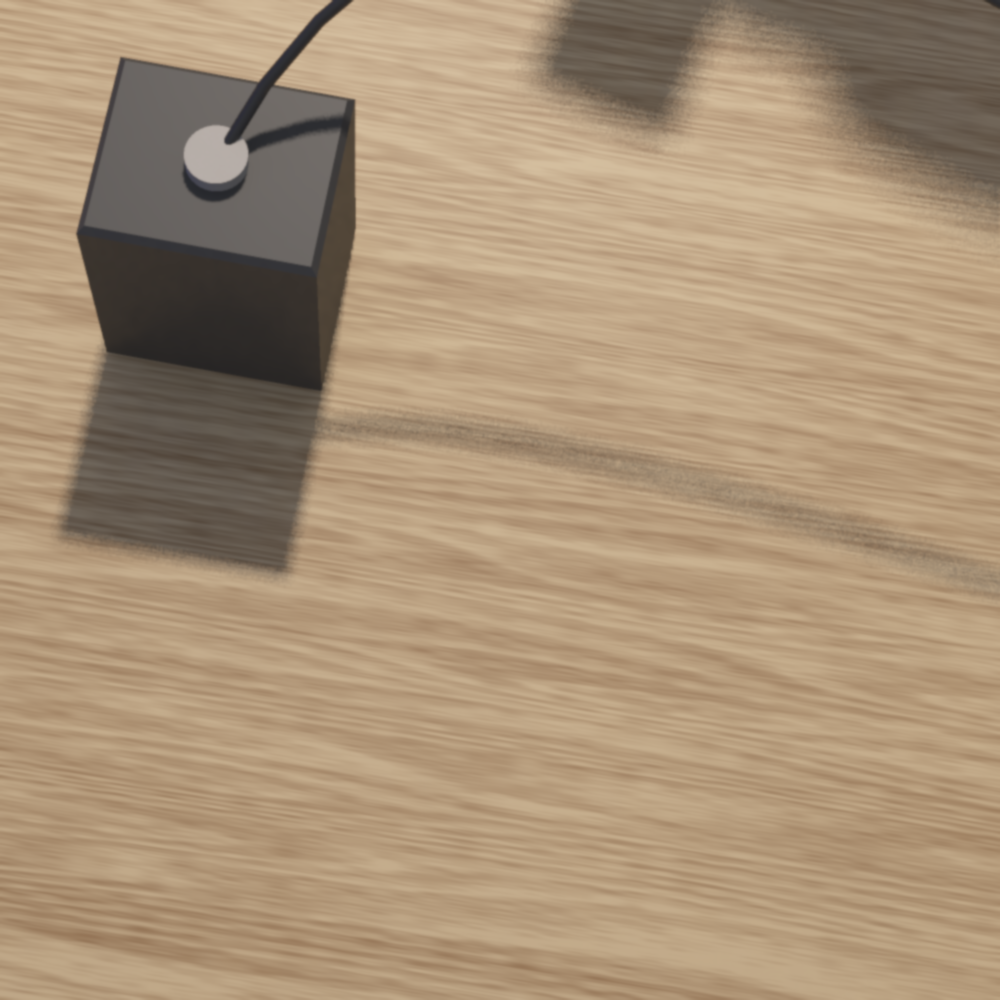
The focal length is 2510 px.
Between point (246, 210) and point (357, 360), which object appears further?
point (357, 360)

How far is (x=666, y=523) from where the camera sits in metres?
0.754

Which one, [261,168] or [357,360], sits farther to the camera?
[357,360]

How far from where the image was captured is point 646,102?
79.8 cm

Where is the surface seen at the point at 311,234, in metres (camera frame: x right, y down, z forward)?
(-0.051, -0.072, 0.679)

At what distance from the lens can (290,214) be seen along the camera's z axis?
2.234 feet

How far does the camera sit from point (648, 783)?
2.390ft

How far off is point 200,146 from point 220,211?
0.061ft

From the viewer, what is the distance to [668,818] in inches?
28.56

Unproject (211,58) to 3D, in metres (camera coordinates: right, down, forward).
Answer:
(-0.091, -0.140, 0.795)

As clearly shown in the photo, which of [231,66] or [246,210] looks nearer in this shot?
[246,210]

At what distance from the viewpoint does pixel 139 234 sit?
2.220 ft

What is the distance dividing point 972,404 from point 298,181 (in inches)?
8.88

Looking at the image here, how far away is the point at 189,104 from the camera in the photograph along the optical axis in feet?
2.263

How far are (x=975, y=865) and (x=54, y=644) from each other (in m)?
0.275

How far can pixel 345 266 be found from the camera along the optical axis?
76.4cm

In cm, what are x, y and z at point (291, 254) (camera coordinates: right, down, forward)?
(-5.6, -6.6, 67.7)

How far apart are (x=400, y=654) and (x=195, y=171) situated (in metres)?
0.156

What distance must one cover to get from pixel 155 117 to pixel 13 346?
0.352 feet

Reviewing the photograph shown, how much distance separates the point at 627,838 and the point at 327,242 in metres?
0.191

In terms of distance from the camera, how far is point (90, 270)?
70.1 cm
